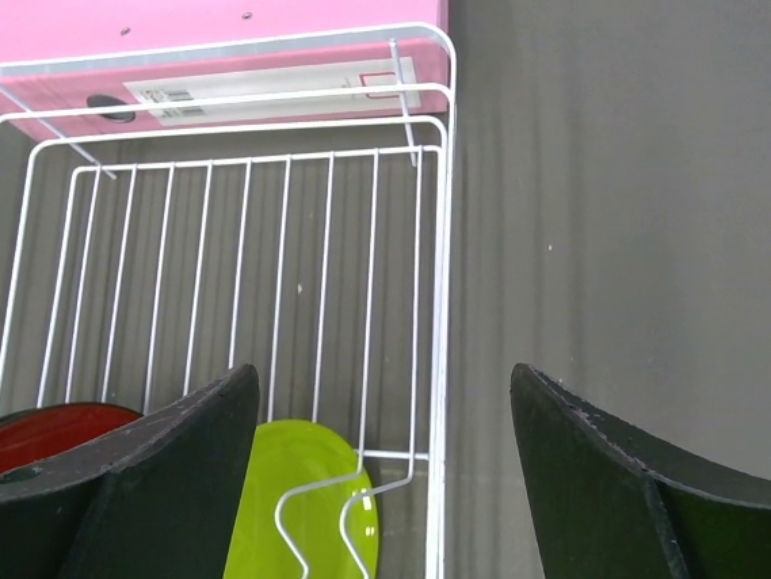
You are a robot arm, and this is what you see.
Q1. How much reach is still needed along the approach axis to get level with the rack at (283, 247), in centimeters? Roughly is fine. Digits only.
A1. 18

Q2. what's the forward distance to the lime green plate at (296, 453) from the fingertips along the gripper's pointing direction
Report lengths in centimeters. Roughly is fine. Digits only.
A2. 4

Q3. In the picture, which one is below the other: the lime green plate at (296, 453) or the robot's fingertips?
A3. the lime green plate at (296, 453)

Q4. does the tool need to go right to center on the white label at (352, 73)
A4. nope

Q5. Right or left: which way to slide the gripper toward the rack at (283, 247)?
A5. left

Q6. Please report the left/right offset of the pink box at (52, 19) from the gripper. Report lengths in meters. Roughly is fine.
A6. left: 0.23

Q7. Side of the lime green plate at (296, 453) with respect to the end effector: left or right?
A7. left

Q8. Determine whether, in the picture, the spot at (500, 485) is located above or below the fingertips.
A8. below

